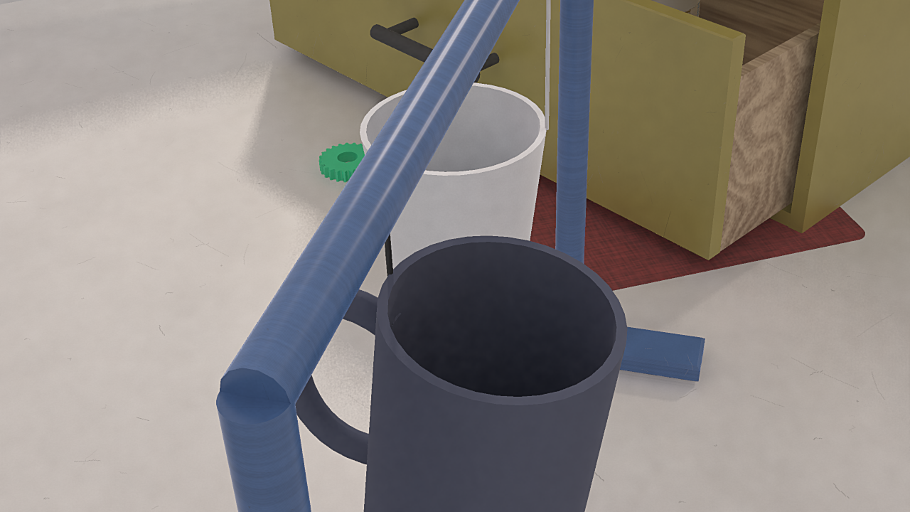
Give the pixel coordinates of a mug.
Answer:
(490, 345)

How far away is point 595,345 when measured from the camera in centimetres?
35.3

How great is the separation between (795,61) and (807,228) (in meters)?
0.13

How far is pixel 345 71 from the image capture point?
0.99 m

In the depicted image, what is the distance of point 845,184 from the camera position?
2.705ft

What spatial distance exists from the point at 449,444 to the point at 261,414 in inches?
3.10

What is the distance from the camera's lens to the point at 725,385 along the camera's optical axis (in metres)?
0.69

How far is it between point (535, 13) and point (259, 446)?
22.81 inches

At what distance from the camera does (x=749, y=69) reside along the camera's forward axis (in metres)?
0.71

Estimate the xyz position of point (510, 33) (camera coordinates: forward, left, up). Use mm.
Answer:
(815, -38, 152)

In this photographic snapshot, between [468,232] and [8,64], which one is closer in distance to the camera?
[468,232]

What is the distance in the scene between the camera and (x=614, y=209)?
2.666ft

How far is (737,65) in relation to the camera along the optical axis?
2.266 feet

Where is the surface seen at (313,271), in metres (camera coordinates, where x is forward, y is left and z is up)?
(0.278, 0.033, -0.004)

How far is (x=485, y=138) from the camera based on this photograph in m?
0.60

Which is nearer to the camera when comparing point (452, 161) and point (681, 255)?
point (452, 161)

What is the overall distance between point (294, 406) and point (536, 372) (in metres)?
0.14

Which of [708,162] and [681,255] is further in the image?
[681,255]
